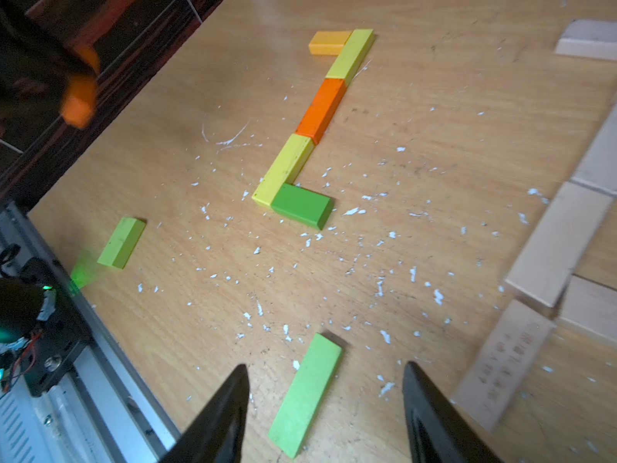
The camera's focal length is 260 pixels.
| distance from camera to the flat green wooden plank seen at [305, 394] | 0.193 m |
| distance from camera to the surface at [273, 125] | 0.351 m |
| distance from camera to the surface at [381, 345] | 0.198 m |
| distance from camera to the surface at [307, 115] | 0.316 m |
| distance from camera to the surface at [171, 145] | 0.413 m |
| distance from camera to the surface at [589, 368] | 0.152 m |
